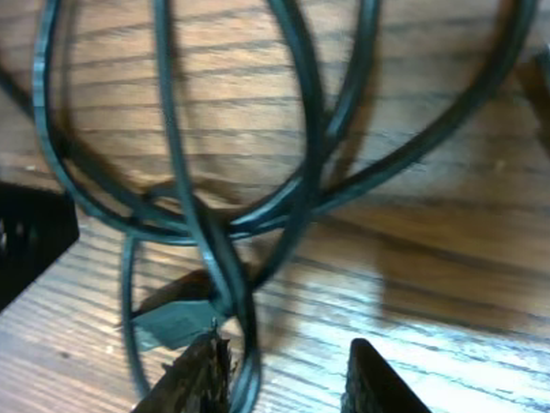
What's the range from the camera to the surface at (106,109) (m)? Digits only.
0.123
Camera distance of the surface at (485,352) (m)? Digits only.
0.099
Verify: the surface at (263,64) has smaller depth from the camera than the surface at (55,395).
yes
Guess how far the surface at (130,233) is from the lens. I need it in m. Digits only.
0.129
